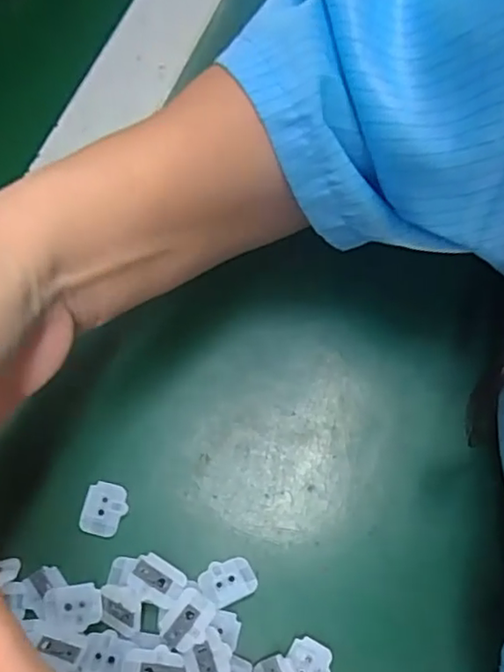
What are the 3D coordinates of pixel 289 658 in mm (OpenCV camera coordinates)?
(14, 122, 205)

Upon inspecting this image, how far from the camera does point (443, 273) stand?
279mm

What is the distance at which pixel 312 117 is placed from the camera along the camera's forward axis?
0.23 metres

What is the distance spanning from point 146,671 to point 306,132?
204 millimetres

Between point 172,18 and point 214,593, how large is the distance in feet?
1.11

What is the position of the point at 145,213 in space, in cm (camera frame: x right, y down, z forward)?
(-3.6, -3.9, 20.7)

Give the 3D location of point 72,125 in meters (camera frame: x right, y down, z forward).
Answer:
(-0.100, -0.112, 0.346)

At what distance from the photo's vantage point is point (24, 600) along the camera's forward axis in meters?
0.21

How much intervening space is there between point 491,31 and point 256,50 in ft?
0.27

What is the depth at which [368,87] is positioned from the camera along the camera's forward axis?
239 mm

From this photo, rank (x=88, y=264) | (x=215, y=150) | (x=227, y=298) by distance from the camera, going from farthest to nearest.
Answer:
(x=227, y=298) → (x=215, y=150) → (x=88, y=264)

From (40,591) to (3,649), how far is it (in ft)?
0.29

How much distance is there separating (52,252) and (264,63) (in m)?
0.12

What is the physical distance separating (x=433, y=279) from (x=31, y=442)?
19.6cm

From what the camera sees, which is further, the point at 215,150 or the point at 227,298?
the point at 227,298

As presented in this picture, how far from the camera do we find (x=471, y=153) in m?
0.22

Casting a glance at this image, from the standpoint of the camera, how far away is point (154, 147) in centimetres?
21.3

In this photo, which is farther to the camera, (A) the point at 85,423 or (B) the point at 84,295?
(A) the point at 85,423

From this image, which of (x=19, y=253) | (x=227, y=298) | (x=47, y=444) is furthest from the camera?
(x=227, y=298)

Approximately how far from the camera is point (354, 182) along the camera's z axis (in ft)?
0.80

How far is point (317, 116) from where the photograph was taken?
234mm

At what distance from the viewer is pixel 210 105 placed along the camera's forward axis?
22.8cm

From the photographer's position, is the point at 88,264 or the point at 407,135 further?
the point at 407,135
